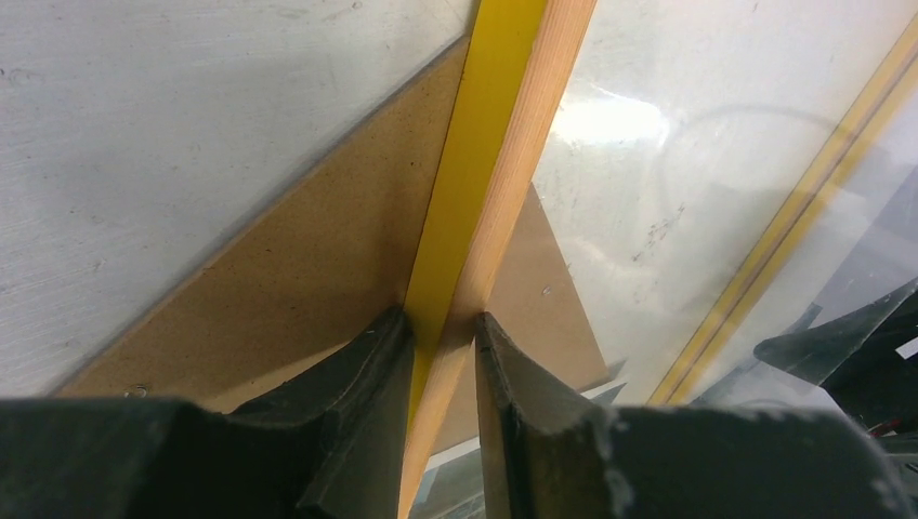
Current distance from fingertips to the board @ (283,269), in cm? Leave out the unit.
5.2
